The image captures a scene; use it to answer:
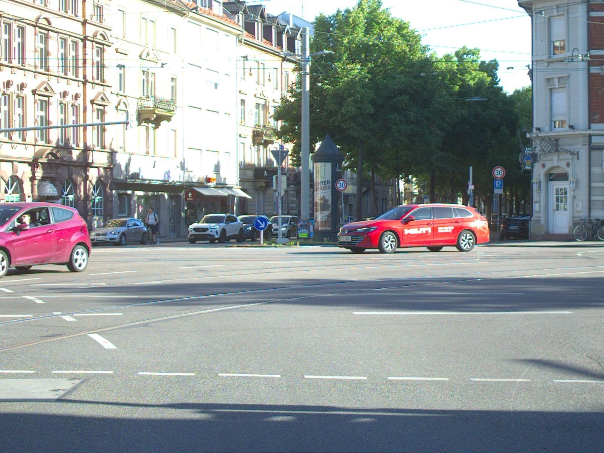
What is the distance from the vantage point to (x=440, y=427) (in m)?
8.68

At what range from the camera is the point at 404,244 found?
38.1 metres

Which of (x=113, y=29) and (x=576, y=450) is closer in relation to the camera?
(x=576, y=450)

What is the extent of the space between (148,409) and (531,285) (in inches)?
560

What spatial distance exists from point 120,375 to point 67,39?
202 feet

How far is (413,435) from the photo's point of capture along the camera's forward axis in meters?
8.41

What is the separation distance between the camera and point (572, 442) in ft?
27.4

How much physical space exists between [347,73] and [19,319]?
52672 mm

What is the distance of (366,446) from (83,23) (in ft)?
218

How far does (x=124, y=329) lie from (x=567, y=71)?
154ft

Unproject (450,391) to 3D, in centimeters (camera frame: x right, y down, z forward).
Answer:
(119, 132, 1039)

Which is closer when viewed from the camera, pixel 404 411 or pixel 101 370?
pixel 404 411

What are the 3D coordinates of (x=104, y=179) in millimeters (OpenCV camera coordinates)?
(-11283, -2663, 74061)

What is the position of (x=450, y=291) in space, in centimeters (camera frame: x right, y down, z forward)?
(239, 104, 2081)

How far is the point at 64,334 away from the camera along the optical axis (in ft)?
46.3

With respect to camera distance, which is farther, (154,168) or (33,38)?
(154,168)

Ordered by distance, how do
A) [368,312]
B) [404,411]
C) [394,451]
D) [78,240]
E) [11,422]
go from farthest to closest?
[78,240] > [368,312] > [404,411] > [11,422] > [394,451]

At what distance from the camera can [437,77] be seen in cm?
6895

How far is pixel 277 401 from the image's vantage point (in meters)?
9.62

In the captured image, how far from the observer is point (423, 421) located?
9.00 metres

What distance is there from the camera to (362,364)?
39.1 feet

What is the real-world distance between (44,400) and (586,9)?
170 feet

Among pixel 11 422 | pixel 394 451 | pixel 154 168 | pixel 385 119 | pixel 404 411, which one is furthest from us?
pixel 154 168
